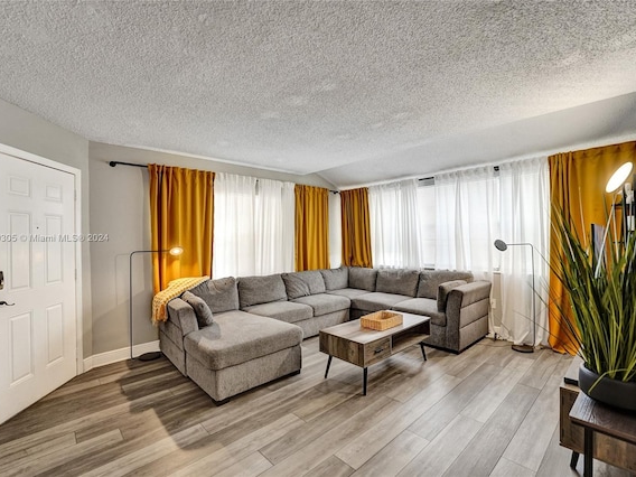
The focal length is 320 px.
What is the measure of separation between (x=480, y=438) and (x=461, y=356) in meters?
1.50

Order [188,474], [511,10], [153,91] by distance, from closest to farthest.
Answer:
[511,10] < [188,474] < [153,91]

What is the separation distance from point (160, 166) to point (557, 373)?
4735 mm

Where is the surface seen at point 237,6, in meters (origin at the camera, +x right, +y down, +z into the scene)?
(-0.37, -1.08, 1.48)

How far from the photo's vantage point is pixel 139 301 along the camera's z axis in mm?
3687

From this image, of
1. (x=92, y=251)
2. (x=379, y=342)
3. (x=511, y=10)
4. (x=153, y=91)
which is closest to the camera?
(x=511, y=10)

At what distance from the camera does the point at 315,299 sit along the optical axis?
15.0 feet

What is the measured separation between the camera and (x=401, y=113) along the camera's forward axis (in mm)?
2784

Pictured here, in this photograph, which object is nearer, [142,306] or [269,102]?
[269,102]

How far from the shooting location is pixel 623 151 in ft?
10.3

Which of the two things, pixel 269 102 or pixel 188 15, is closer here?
pixel 188 15

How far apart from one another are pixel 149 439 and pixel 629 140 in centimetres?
500

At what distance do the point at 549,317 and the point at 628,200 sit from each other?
1.52 m

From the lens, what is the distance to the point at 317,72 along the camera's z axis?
207cm

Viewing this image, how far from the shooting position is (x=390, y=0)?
1.44m

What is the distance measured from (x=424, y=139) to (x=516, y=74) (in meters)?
1.39

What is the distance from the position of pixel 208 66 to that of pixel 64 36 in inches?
28.2

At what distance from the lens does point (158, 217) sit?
3792 mm

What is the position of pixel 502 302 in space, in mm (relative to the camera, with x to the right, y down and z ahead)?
(2379, 830, 4027)

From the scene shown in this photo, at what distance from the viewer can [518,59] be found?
1.94 m

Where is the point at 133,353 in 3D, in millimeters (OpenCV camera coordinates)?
(-2096, 1308, 3635)

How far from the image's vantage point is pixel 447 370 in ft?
10.2

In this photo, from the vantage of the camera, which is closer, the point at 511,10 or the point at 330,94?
the point at 511,10
